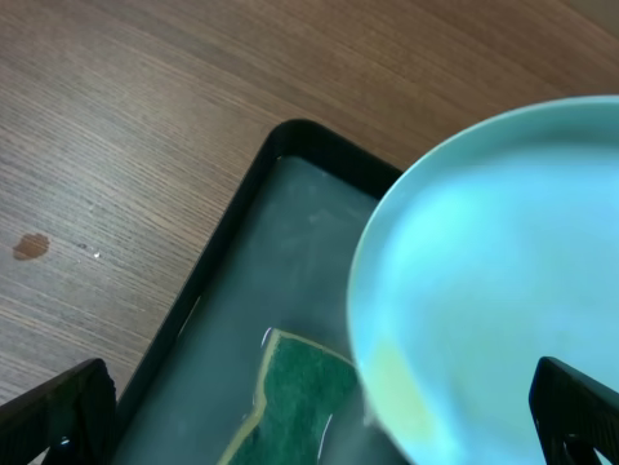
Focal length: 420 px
pre-approach fingertip alignment for the green sponge = 10 millimeters left, 128 millimeters down
tool tip to the green sponge along axis = 126 millimeters
